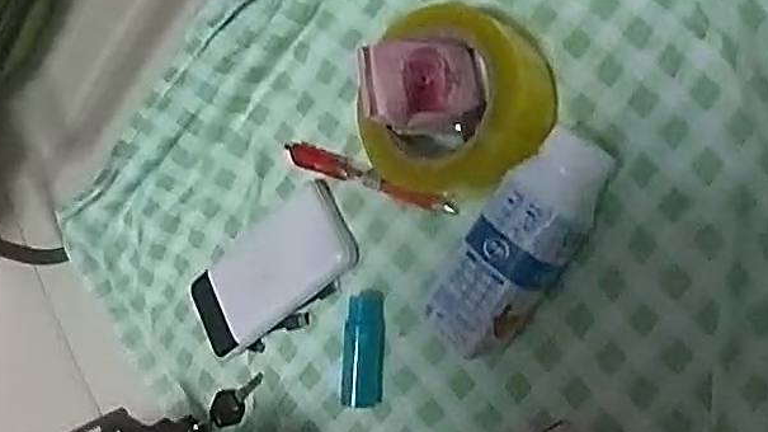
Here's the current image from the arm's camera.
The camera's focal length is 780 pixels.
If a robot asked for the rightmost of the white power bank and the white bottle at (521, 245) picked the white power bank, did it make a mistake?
yes
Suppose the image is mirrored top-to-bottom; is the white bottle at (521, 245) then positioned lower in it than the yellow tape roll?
no
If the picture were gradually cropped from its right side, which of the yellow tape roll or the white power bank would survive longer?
the white power bank
